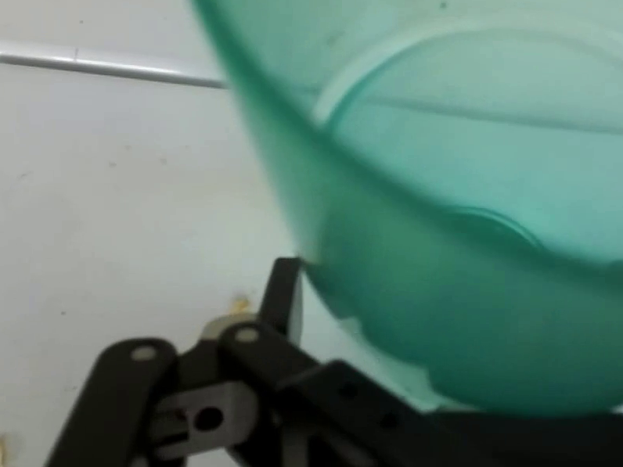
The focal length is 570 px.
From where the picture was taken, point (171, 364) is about 11 centimetres away.
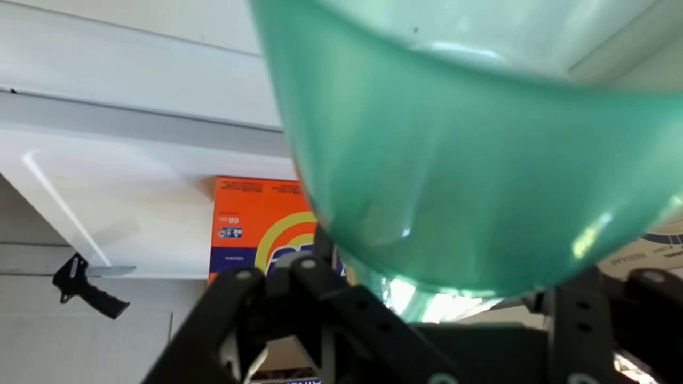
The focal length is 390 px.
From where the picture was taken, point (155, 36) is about 27 centimetres away.
